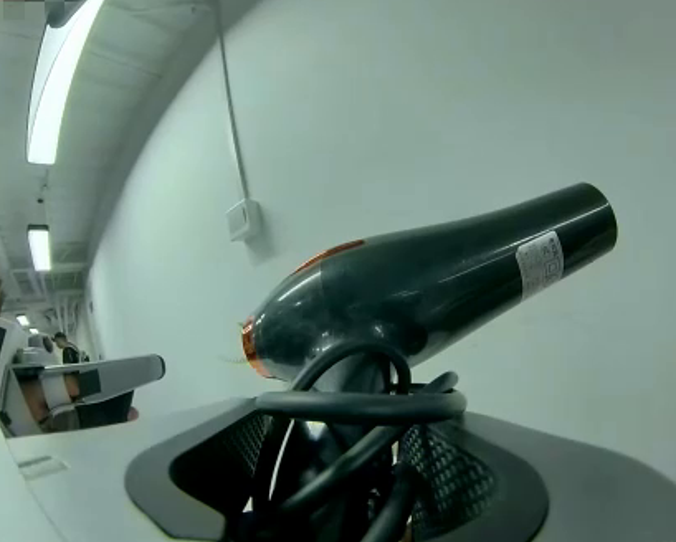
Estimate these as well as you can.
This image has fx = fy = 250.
Compute the depth of the surface at (199, 177) in camera coordinates.
=> 30.7 in.
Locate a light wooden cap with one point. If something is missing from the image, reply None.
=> None
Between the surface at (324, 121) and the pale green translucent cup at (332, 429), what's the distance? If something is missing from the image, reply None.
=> None
